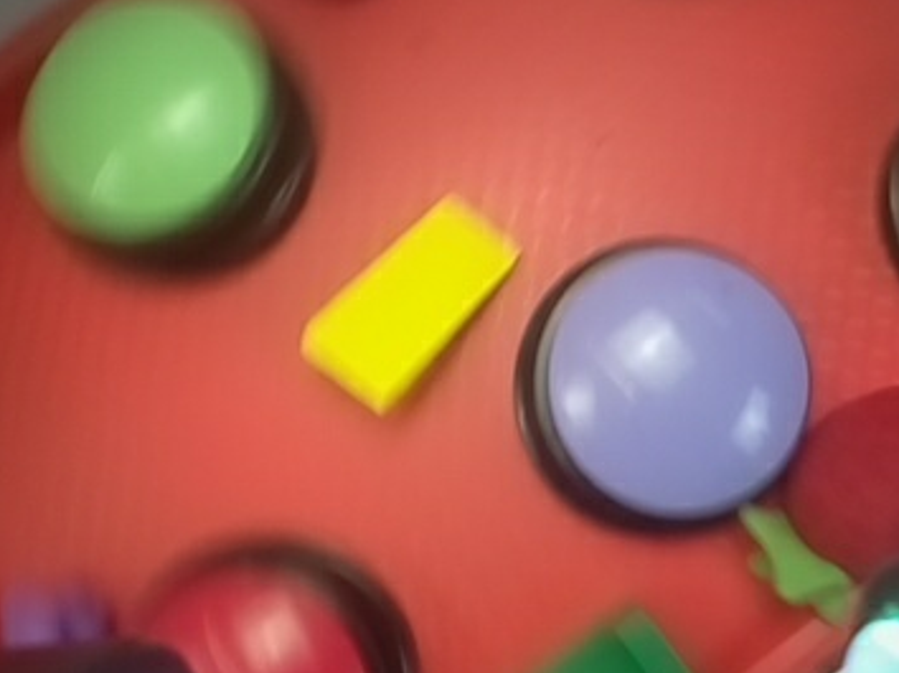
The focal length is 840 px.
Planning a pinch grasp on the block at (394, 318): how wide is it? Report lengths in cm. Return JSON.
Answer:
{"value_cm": 3.3}
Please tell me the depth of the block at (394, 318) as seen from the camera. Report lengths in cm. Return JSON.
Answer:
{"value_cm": 24.9}
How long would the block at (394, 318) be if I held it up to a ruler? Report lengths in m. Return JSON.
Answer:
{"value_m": 0.067}
